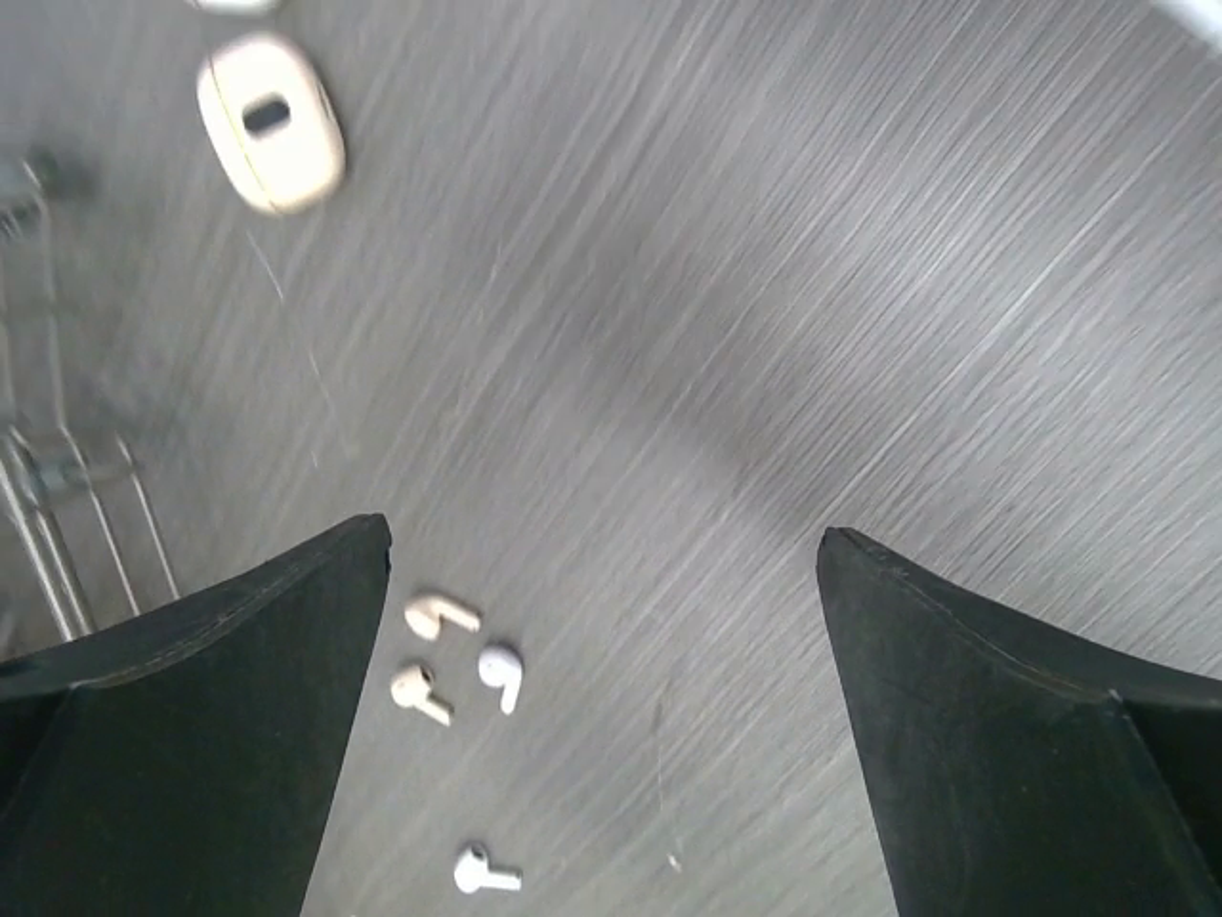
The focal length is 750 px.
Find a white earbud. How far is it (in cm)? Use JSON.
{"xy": [499, 660], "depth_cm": 31.6}
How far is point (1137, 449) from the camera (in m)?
0.248
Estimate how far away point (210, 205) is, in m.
0.294
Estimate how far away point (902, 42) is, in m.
0.229
